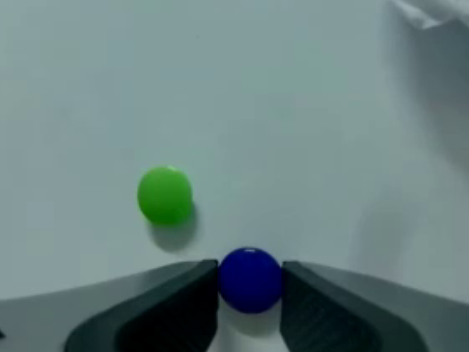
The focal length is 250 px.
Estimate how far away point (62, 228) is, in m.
0.138
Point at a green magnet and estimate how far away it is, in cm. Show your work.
Pixel: (164, 193)
Edge pixels: (164, 166), (164, 223)
Span in pixels = 223 - 166 = 57 px
Actual span: about 2.7 cm
Depth = focal length * actual span / span in pixels = 250 * 2.7 / 57 = 11.8 cm
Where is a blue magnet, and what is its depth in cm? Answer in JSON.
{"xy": [250, 277], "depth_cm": 10.1}
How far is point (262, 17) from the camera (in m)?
0.134
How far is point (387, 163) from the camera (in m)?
0.105
